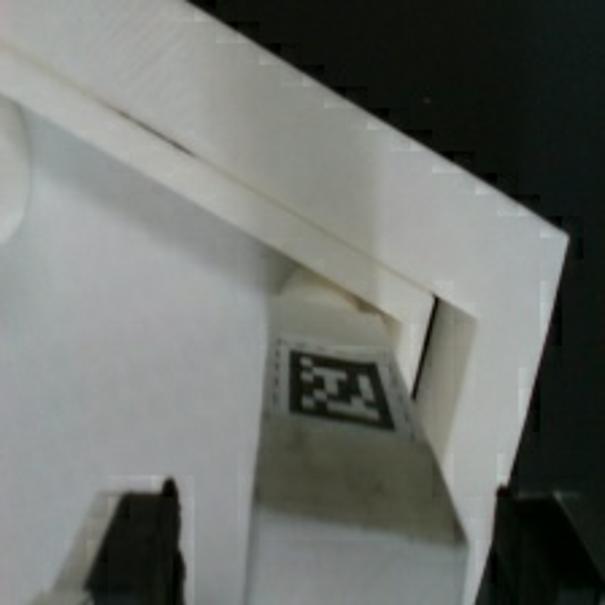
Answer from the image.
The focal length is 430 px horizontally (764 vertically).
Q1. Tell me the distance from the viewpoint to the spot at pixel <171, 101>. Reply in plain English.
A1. The spot at pixel <171, 101> sits 112 millimetres from the camera.

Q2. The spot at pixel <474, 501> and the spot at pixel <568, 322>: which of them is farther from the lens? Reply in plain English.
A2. Out of the spot at pixel <474, 501> and the spot at pixel <568, 322>, the one further from the camera is the spot at pixel <568, 322>.

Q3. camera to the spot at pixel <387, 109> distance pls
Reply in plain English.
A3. The distance between the camera and the spot at pixel <387, 109> comes out to 141 millimetres.

